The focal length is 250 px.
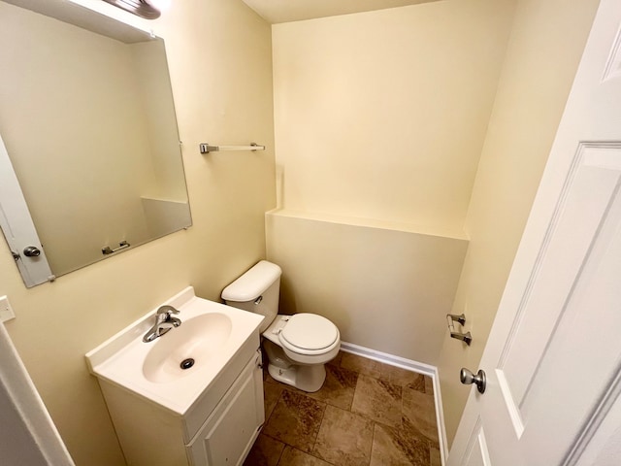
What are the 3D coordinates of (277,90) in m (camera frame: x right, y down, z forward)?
(-0.24, -1.00, 1.79)

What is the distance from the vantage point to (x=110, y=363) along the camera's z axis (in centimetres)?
96

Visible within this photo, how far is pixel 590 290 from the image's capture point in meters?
0.40

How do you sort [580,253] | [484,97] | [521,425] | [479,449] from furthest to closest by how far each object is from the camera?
[484,97]
[479,449]
[521,425]
[580,253]

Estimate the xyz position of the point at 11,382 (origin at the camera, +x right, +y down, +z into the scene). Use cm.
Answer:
(-31, 15, 26)

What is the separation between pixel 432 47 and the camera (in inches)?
55.6

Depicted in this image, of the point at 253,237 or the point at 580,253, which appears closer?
the point at 580,253

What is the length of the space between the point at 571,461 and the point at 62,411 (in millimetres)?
1369

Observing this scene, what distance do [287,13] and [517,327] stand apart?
188cm

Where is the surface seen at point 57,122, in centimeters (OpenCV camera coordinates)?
(-78, -34, 78)

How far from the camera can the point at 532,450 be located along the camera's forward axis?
1.56ft

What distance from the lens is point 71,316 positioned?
2.79ft

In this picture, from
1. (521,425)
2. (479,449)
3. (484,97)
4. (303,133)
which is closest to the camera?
(521,425)

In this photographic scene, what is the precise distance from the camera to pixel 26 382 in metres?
0.28

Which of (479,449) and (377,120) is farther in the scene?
(377,120)

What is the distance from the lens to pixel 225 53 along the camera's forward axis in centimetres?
132

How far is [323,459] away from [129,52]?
2071 mm

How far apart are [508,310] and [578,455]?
0.32 m

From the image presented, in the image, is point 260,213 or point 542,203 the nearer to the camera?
point 542,203

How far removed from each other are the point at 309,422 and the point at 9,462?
5.25 feet

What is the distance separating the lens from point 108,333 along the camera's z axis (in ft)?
3.20

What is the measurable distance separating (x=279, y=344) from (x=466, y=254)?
1277 mm

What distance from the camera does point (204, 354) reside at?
3.87ft
